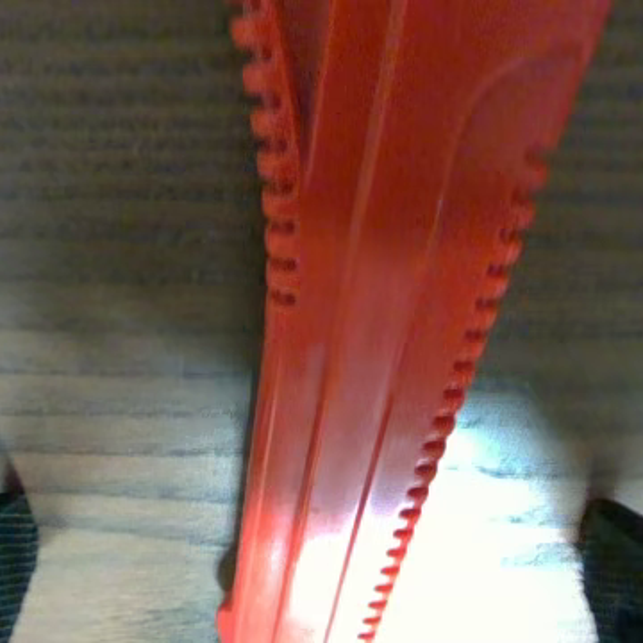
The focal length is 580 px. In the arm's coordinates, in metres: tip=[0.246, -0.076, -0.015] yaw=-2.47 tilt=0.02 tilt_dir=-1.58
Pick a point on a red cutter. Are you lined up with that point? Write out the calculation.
Red cutter: at (413, 90)
Going straight down, the gripper lands at: (298, 527)
Error right in the image: about 0.011 m
Error up in the image: about 0.067 m
Image right, in the arm's axes = (cos(yaw), sin(yaw)) = (cos(-2.47), sin(-2.47)) = (-0.783, -0.622)
Image up, in the arm's axes = (-sin(yaw), cos(yaw)) = (0.622, -0.783)
Move = error right * image right + error up * image up = 0.011 * (-0.783, -0.622) + 0.067 * (0.622, -0.783) = (0.033, -0.059) m
New position = tip + move = (0.246, -0.076) + (0.033, -0.059) = (0.279, -0.135) m
Distance to move = sqrt(0.033^2 + (-0.059)^2) = 0.068 m
Lined up (within 0.02 m)? 0.068 >= 0.02, so no
